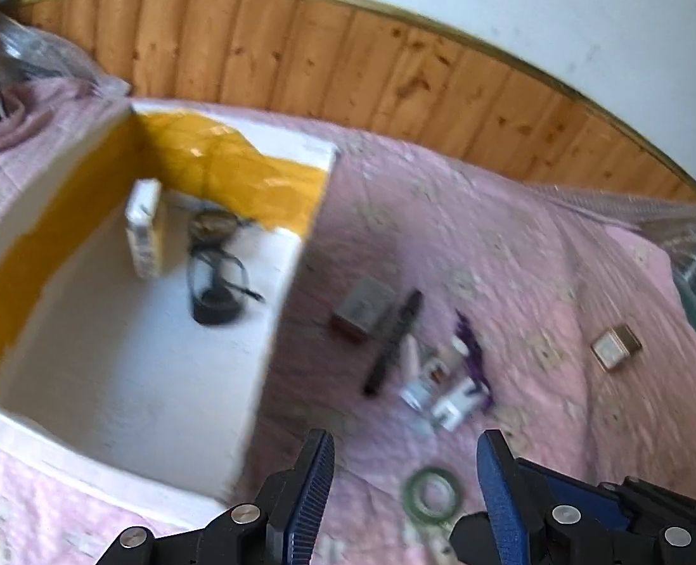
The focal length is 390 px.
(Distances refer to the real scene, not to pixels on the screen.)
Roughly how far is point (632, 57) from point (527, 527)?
0.792 meters

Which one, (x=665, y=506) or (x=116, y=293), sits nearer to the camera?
(x=665, y=506)

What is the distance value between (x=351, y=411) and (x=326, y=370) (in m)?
0.041

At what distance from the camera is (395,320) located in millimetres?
377

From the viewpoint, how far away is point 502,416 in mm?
333

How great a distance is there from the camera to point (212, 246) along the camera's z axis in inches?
13.96

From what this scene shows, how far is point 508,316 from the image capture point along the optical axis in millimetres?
431

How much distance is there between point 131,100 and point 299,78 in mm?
306

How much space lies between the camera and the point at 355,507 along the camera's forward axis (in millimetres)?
245

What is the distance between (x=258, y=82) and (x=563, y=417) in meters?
0.664

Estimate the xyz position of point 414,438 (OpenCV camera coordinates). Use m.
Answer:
(0.053, 0.126, 0.296)

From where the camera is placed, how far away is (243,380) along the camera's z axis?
0.964 ft

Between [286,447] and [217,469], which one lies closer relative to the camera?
[217,469]

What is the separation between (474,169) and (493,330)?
0.379 meters

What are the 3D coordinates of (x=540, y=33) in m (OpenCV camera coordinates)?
(0.296, -0.436, 0.503)

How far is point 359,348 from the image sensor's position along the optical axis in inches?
13.63

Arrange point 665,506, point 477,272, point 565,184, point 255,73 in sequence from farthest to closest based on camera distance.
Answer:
point 565,184 > point 255,73 > point 477,272 > point 665,506

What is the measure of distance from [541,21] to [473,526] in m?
0.702

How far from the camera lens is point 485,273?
1.553 ft

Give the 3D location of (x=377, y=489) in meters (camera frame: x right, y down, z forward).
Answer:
(0.019, 0.151, 0.259)

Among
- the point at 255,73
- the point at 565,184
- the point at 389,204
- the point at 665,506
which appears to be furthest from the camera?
the point at 565,184

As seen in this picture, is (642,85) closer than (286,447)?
No

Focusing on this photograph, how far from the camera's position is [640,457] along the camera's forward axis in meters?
0.331
